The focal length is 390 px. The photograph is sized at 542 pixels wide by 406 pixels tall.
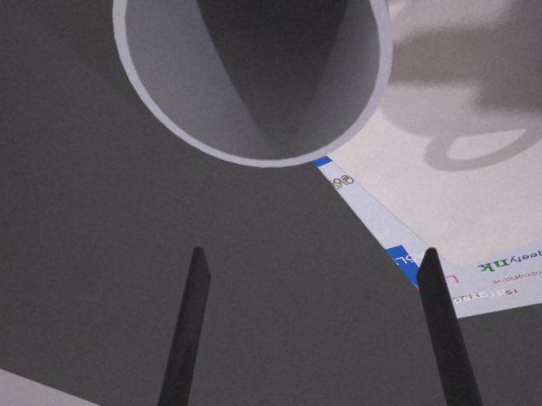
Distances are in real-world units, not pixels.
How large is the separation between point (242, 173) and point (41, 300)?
181.2cm

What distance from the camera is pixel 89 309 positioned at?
8.196 ft

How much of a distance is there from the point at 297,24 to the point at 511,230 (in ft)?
0.751

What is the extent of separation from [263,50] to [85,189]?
1.641 m

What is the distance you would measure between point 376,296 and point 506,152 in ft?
5.933

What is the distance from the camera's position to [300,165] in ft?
4.505

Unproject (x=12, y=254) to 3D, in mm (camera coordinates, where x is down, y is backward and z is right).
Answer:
(266, -2108, -1334)

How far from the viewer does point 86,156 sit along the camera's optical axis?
1495 millimetres

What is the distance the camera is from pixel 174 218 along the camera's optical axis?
169.8cm

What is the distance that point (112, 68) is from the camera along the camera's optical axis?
120.1 cm

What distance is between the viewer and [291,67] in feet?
0.543

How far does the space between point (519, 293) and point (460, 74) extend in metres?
0.251

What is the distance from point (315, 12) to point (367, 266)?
5.475 feet

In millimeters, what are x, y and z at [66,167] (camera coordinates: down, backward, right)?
(-138, -1553, -782)

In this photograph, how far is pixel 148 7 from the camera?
112 mm

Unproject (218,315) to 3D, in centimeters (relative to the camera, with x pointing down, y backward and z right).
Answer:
(65.9, -232.1, -30.7)

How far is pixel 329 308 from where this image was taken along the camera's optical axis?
209.0cm

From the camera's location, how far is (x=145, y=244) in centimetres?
187.2

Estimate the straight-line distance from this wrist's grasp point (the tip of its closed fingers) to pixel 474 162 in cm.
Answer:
17.3
